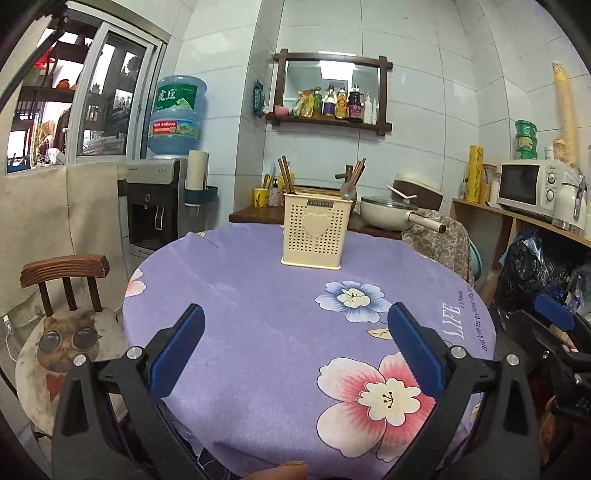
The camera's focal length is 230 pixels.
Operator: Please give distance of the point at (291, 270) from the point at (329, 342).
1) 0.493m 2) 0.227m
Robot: 2)
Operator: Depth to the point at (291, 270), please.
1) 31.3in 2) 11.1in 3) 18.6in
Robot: 3)
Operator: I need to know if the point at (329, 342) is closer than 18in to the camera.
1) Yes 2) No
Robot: 1)
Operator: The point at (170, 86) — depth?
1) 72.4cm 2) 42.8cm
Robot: 1)
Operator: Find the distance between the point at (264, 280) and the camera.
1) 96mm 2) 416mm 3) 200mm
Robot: 2)
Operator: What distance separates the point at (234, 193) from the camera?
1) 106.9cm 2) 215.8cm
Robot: 1)
